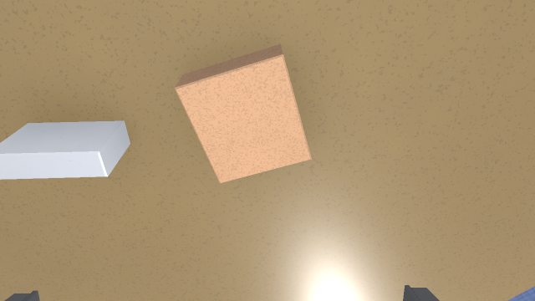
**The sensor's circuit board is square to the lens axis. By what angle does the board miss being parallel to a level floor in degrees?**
31 degrees

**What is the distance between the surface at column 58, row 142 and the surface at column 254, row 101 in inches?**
4.1 inches

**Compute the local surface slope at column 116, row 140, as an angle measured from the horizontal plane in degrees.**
90 degrees

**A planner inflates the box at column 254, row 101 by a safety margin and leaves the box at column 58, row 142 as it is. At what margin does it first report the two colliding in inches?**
1.7 inches

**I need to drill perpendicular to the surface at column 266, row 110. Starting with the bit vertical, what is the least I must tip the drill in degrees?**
0 degrees

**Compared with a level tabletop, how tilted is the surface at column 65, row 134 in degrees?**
90 degrees

